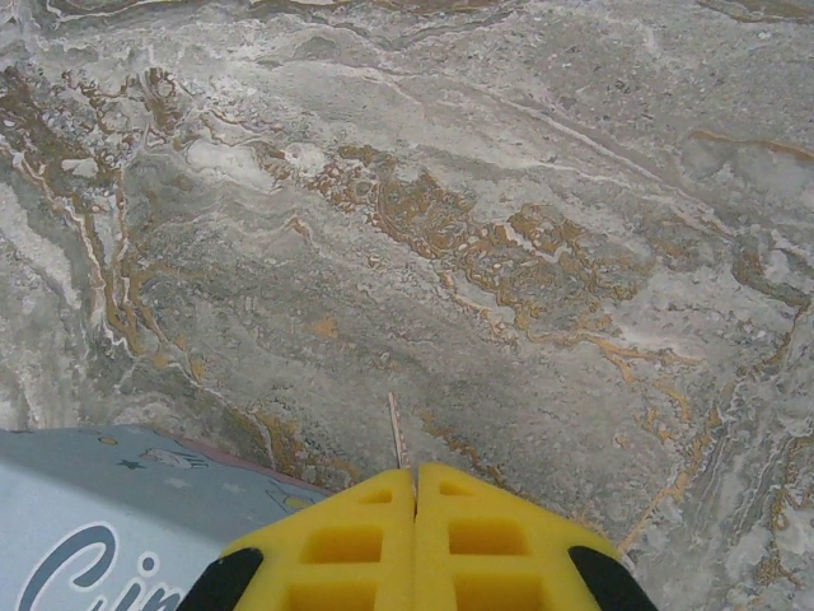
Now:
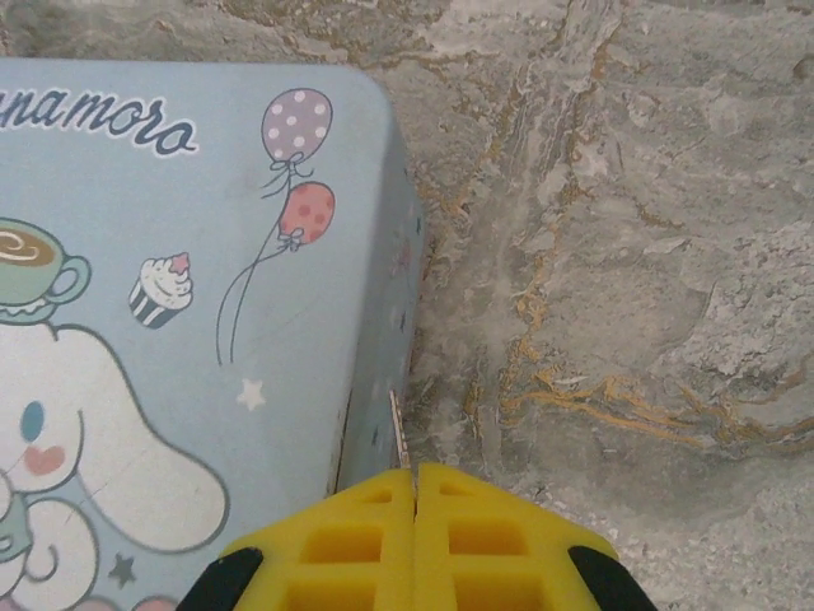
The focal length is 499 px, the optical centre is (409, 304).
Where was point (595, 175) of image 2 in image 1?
[805, 555]
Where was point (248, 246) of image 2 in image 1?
out of view
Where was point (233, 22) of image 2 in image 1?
[383, 241]
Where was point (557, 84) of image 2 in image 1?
[769, 420]
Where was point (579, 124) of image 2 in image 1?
[791, 480]
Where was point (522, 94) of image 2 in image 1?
[722, 422]
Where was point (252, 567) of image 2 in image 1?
on the gripper
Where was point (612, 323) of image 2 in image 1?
out of view
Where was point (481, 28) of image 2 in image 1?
[683, 322]
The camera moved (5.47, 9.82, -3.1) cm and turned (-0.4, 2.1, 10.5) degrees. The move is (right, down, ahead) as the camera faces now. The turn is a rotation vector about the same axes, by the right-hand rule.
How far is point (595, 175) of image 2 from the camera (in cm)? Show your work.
In image 1: (805, 555)
Lens distortion: small
Corrected for the turn = (805, 555) rotated by (0.4, -2.1, -10.5) degrees = (812, 471)
Disparity in y = 471 - 175 = 296 px
Pixels from centre = 471 - 304 = 167 px
Depth = (focal length * move down - pixels from centre * move ahead) / disparity = (499 * 9.82 - 167 * (-3.1)) / 296 = (4900.18 - (-517.7)) / 296 = 5417.88 / 296 = 18.3 cm
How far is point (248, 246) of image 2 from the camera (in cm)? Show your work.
In image 1: out of view, so can't triangulate
Depth: about 10.6 cm
